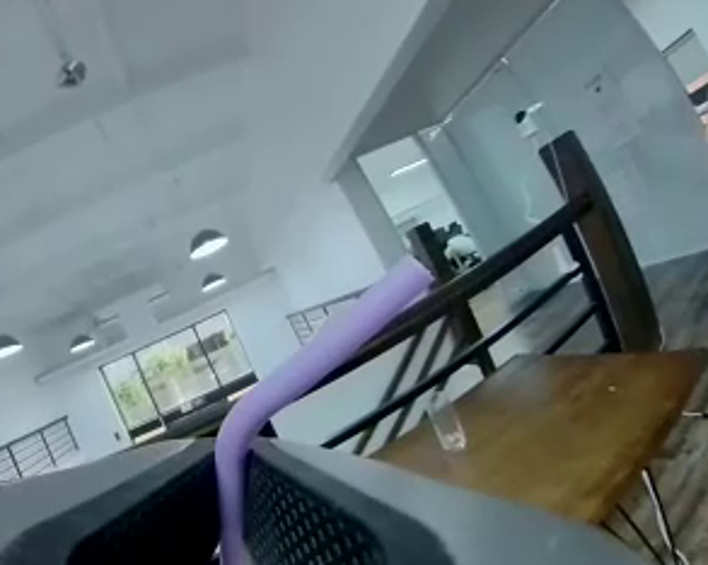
The estimated distance from the spot at pixel (134, 3) to the cup at (448, 426) is 317 cm.
Relative to the camera, the cup at (448, 426) sits at a depth of 86 cm.
A straight line from the spot at pixel (97, 220) to the spot at pixel (189, 59) would be 284 cm long.
The distance from the camera to the spot at pixel (194, 158) is 448 cm.
The depth of the spot at pixel (165, 245) minus the depth of the spot at pixel (440, 370) comes out to 445 cm.
The straight-line distance between the spot at pixel (440, 370) and the spot at pixel (382, 131) is 331 cm.
